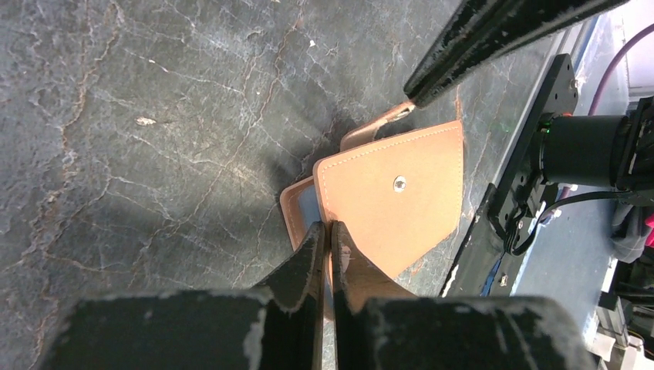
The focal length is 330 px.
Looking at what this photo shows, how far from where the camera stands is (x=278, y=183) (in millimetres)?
151

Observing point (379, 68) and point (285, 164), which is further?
point (379, 68)

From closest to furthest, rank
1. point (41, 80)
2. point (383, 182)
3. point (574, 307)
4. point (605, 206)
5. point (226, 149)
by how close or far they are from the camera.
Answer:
point (41, 80), point (226, 149), point (383, 182), point (574, 307), point (605, 206)

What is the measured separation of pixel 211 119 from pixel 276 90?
32 millimetres

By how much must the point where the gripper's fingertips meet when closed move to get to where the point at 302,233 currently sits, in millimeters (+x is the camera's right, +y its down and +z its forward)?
(-12, 4, 10)

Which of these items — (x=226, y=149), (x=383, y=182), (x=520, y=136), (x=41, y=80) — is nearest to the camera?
(x=41, y=80)

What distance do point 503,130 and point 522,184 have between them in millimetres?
57

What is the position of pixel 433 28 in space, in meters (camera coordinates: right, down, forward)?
(0.063, -0.098, 0.207)

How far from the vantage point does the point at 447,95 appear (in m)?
0.225

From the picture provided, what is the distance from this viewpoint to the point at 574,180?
0.959 feet

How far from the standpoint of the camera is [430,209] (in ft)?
0.645

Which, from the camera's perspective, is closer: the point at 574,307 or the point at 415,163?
the point at 415,163

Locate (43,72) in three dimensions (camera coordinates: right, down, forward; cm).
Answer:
(-8.4, -3.3, 9.6)

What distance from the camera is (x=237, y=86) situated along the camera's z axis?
0.436 ft

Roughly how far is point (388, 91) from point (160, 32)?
0.117m

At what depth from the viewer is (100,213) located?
109 millimetres

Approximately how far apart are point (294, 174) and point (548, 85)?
0.973 ft

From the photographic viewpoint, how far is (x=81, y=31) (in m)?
0.100

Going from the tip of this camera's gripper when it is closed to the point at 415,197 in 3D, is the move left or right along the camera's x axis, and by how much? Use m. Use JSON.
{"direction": "right", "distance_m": 0.047}

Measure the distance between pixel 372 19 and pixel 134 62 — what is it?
117 millimetres

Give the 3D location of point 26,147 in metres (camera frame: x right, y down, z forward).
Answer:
(-0.089, -0.011, 0.096)

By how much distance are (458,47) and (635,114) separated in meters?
0.266

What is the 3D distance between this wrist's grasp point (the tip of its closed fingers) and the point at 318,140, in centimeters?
4.3

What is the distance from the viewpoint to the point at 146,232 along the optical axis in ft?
0.390

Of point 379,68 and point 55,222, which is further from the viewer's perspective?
point 379,68

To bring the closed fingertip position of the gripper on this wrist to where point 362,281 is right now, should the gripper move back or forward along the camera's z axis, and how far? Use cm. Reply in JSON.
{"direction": "back", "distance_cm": 6.9}

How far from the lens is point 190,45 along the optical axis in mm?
120
